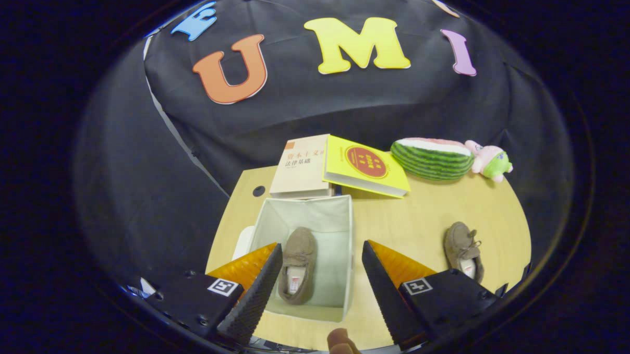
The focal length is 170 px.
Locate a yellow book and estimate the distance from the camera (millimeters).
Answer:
(366, 167), 438 millimeters

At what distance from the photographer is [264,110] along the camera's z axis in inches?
24.08

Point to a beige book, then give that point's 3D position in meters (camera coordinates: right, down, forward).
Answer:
(301, 167), at (-0.039, -0.031, 0.478)

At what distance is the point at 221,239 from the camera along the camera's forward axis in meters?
0.476

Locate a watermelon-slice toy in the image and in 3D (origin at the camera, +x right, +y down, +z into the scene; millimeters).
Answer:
[431, 158], at (333, -61, 394)

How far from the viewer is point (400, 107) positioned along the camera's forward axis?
550 mm

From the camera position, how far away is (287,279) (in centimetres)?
32.1

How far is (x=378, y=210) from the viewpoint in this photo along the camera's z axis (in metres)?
0.447

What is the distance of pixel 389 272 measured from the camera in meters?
0.085

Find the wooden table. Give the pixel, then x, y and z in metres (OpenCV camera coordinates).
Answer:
(415, 222), at (0.275, 0.143, 0.383)

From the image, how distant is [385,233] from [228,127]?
0.774m

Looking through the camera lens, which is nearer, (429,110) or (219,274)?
(219,274)

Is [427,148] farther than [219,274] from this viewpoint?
Yes

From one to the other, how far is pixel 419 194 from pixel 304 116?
0.528m

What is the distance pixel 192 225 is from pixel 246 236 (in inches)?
18.90

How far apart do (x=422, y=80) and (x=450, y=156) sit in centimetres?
37.6

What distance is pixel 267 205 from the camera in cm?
34.8

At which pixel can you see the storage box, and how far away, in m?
(342, 217), 0.359 m

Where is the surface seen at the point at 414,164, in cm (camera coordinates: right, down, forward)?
(30.2, -4.4, 44.7)

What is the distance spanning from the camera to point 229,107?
600 millimetres

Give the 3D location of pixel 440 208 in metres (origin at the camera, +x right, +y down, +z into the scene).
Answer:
(0.372, 0.107, 0.388)

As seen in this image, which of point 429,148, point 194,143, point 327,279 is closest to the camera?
point 327,279
